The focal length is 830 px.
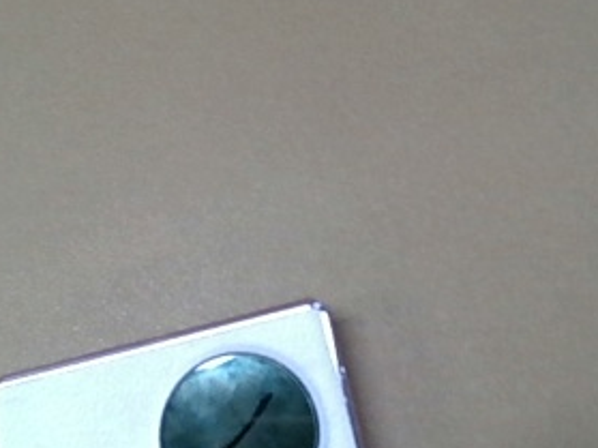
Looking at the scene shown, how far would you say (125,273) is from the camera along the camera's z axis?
0.638 ft

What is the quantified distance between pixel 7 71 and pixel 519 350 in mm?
144

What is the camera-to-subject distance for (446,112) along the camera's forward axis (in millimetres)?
197

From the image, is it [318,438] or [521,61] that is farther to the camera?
[521,61]

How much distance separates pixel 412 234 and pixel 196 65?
69 mm

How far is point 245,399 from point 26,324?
0.06m

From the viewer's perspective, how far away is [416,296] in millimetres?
185

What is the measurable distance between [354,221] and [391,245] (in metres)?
0.01

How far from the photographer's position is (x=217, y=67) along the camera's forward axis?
207 mm

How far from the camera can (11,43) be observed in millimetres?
216

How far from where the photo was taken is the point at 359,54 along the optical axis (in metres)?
0.20

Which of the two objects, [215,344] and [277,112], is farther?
[277,112]

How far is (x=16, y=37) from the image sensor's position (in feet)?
0.71

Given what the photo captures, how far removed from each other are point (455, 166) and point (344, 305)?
41 millimetres

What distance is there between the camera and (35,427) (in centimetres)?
17.7

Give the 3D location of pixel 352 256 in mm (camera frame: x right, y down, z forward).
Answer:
(12, 7, 190)

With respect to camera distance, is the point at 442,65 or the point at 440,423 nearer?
the point at 440,423

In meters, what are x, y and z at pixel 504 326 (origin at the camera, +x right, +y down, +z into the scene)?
(0.045, 0.023, 0.181)

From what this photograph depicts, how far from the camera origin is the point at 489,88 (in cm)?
19.7

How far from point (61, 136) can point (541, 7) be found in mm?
121

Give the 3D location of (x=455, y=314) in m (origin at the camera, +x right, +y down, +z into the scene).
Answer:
(0.034, 0.020, 0.183)
